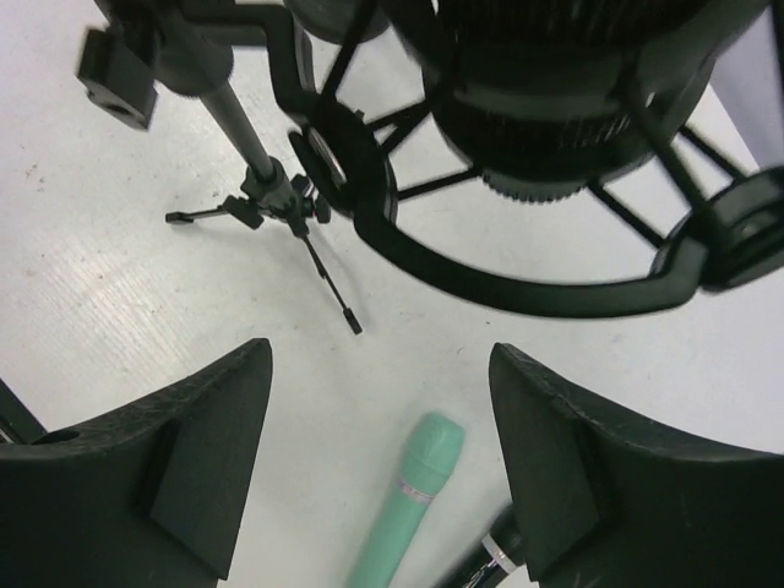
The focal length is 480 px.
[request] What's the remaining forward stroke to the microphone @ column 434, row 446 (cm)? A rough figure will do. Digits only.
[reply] 8
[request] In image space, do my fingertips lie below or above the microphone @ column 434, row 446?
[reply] above
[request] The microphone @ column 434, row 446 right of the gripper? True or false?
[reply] true
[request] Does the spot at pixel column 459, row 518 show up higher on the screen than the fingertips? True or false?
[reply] false
